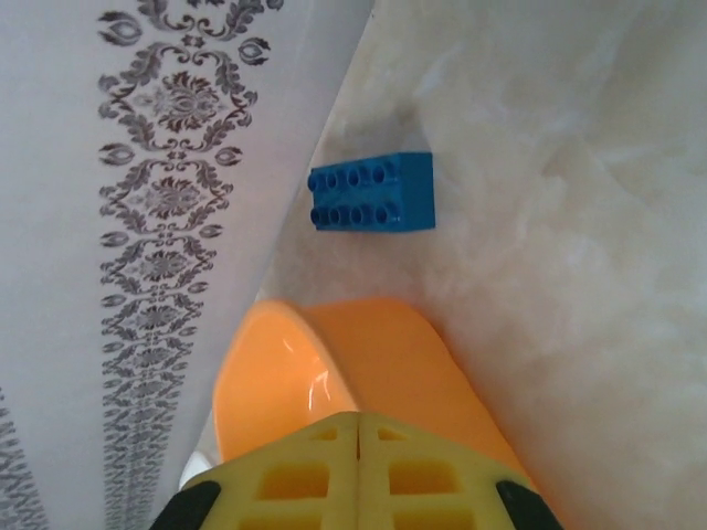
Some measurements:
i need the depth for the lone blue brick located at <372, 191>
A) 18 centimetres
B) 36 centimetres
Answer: A
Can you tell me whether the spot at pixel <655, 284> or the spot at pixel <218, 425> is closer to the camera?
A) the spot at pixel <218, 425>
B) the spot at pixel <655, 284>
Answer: B
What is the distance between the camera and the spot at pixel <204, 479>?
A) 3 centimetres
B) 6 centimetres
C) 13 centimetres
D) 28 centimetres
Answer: B
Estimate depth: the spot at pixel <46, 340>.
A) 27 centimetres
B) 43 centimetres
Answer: A
